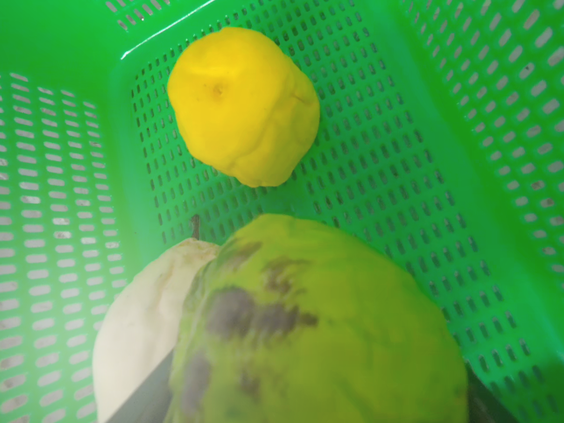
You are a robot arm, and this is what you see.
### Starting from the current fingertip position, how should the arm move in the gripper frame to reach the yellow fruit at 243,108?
3 cm to the left, 6 cm up and 6 cm forward to reach the yellow fruit at 243,108.

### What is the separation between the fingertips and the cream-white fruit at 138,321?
Approximately 7 cm.

